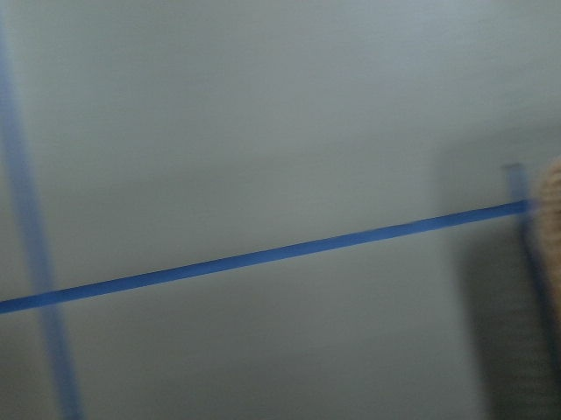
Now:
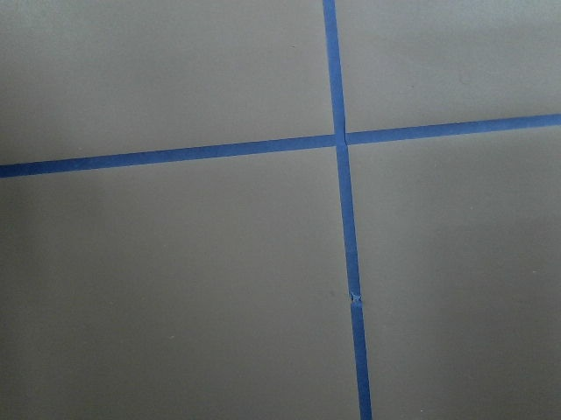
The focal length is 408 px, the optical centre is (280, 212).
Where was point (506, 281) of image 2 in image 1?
out of view
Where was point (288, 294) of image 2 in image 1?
out of view
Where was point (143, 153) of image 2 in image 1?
out of view
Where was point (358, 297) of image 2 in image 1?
out of view
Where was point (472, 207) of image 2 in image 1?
[149, 363]
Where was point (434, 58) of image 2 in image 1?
[94, 211]
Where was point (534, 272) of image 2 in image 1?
out of view
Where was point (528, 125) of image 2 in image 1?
[202, 270]
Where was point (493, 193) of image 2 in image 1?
[171, 346]
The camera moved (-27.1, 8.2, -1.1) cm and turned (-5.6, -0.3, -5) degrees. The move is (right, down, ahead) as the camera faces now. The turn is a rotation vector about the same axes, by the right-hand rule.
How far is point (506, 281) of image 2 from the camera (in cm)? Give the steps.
Match in image 1: out of view, so can't triangulate
Estimated depth ≈ 34.7 cm
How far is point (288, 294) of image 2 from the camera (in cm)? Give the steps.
Match in image 1: out of view, so can't triangulate
Estimated depth ≈ 34.0 cm
